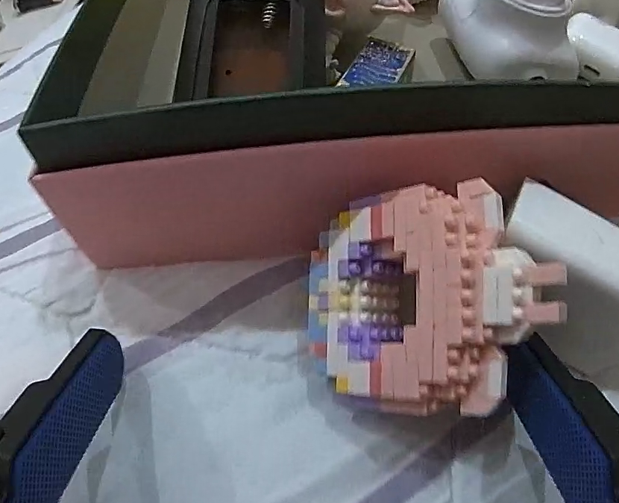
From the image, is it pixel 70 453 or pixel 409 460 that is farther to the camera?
pixel 409 460

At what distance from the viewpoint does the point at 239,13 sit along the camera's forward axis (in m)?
0.122

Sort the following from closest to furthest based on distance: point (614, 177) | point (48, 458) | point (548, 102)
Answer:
point (48, 458) → point (548, 102) → point (614, 177)

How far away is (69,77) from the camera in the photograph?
0.372 ft

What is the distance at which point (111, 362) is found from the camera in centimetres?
10.7

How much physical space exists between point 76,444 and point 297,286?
2.89 inches

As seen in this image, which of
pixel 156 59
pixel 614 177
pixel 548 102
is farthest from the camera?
pixel 156 59

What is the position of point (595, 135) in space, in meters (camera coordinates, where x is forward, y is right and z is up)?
(0.102, 0.076, 0.029)

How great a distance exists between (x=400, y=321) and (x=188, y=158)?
6.2 centimetres

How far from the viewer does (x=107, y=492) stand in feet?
0.324

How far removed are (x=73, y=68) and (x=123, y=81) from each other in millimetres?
40

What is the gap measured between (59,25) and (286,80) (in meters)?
0.200

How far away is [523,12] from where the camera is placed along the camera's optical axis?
0.440ft

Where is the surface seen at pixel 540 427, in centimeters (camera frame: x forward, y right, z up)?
(8.9, 5.1, -4.1)

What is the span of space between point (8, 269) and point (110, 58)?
82mm

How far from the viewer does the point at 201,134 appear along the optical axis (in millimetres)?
96

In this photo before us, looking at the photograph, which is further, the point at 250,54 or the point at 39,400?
the point at 250,54

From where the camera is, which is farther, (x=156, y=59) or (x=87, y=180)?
(x=156, y=59)

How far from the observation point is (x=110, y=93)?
0.464 ft

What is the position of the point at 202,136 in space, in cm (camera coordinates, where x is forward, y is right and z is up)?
(9.6, -2.3, 2.5)

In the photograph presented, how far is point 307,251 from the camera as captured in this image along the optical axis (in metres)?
0.133

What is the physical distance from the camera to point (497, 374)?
3.46 inches

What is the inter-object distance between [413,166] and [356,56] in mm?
80
